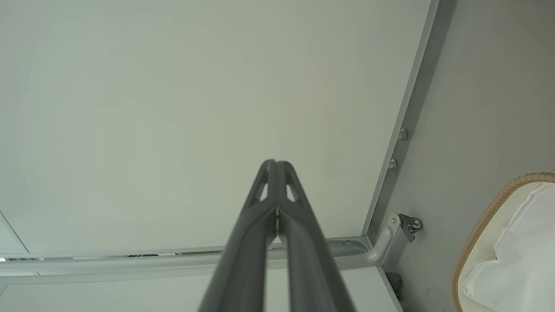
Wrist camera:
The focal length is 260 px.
**Question:** Please compare point (110, 144) and point (505, 57) and say which is nearer to the camera.
**Answer:** point (505, 57)

**Question:** With point (525, 56) as zero, what's the depth of point (355, 263), in cm?
**Answer:** approx. 38.0 centimeters

**Question:** I want to know how far point (550, 244) is from the camera. Report lengths in cm.
**Answer:** approx. 36.6 centimeters

**Question:** Estimate how far from the lens point (184, 162) is. Report lengths in cm.
**Answer:** approx. 70.6 centimeters

**Question:** distance camera point (194, 11)
Report lengths in cm.
**Answer:** approx. 52.0 centimeters

**Question:** How much distance lies between point (110, 144) and point (525, 56), point to point, in cm?
**Answer:** approx. 90.4 centimeters

**Question:** I'd like to know the distance between point (355, 263) and point (505, 57). Report lengths in cm.
**Answer:** approx. 65.8 centimeters

